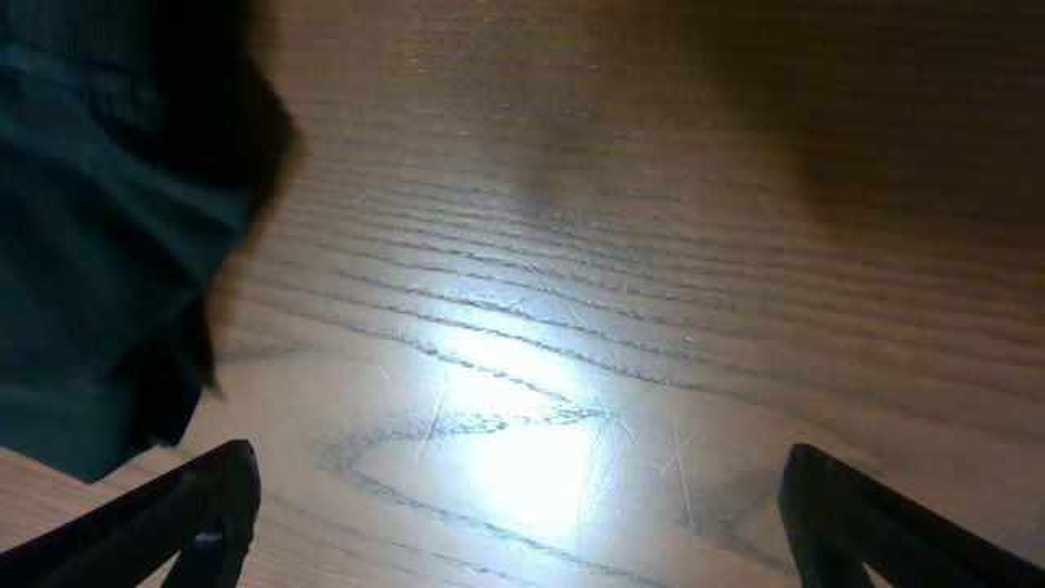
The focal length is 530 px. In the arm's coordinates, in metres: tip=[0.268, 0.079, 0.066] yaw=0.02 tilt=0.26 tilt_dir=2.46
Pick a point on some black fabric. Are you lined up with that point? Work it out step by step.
Black fabric: pixel (85, 237)
Where the gripper would land: (567, 337)
Error right in the image ≈ -0.155 m
Error up in the image ≈ 0.029 m
Image right, in the arm's axes = (cos(yaw), sin(yaw)) = (cos(0.02), sin(0.02)) = (1.000, 0.020)
Image up, in the arm's axes = (-sin(yaw), cos(yaw)) = (-0.020, 1.000)
Move = error right × image right + error up × image up = -0.155 × (1.000, 0.020) + 0.029 × (-0.020, 1.000) = (-0.156, 0.026) m
New position = tip + move = (0.268, 0.079) + (-0.156, 0.026) = (0.112, 0.105) m
Length of the move = √((-0.156)² + 0.026²) = 0.158 m
Lined up (within 0.02 m)? 0.158 ≥ 0.02, so no
